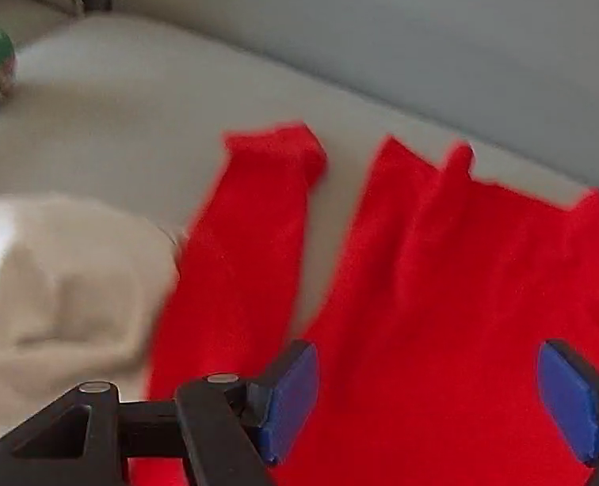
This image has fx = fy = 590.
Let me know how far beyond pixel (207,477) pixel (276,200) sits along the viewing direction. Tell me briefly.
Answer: 0.403m farther.
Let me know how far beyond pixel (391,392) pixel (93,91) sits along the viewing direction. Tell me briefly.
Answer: 0.182m farther.
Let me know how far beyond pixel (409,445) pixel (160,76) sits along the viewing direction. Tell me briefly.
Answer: 0.252m farther.
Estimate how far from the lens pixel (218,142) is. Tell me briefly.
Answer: Its depth is about 0.542m.
